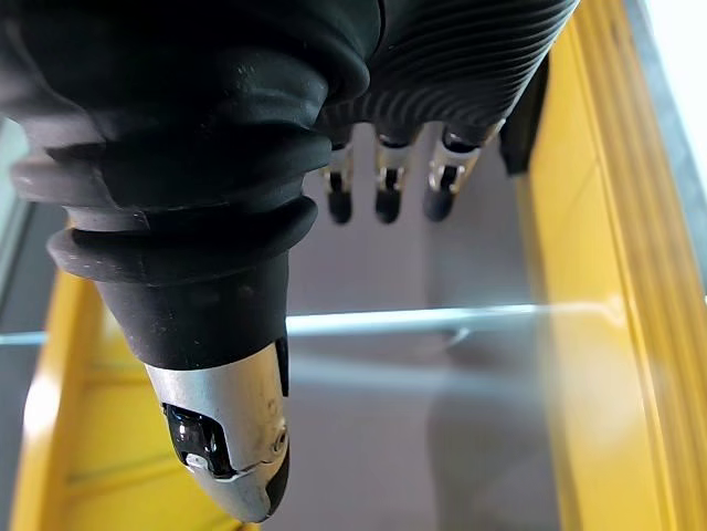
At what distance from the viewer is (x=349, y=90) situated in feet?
0.235

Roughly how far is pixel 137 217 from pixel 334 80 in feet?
0.150

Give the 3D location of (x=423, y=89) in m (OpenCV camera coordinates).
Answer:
(0.023, -0.055, 0.097)

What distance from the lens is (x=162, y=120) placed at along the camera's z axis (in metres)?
0.049

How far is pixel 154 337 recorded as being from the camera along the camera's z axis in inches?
2.76

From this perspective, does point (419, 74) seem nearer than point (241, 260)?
No

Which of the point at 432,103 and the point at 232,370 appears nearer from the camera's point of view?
the point at 232,370

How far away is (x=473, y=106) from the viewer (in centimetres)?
10.9

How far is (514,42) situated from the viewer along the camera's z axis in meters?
0.084

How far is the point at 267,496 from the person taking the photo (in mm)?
94

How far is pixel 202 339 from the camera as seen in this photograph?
70mm

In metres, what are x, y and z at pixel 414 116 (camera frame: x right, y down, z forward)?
(0.023, -0.054, 0.111)

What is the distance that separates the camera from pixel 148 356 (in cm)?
7.3

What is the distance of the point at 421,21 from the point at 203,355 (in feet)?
0.288

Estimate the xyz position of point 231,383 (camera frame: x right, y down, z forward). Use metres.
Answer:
(-0.026, 0.023, 0.075)

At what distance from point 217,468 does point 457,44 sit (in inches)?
4.71

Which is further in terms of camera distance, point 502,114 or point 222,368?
point 502,114

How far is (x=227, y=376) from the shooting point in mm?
74

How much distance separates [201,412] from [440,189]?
0.142 metres

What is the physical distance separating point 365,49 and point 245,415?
83 mm
